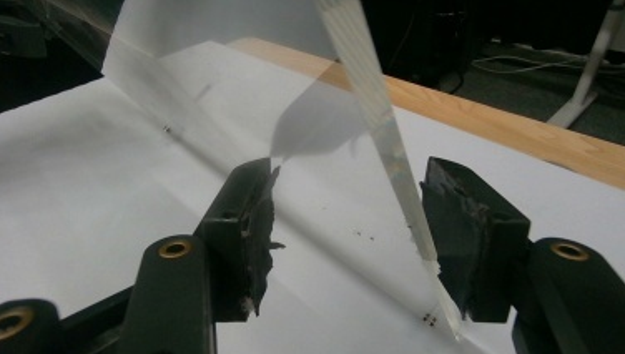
depth reading for the surface at (103, 87)	50.4 cm.
distance from camera to the surface at (456, 115)	40.2 cm.
distance camera to the surface at (57, 95)	49.4 cm.
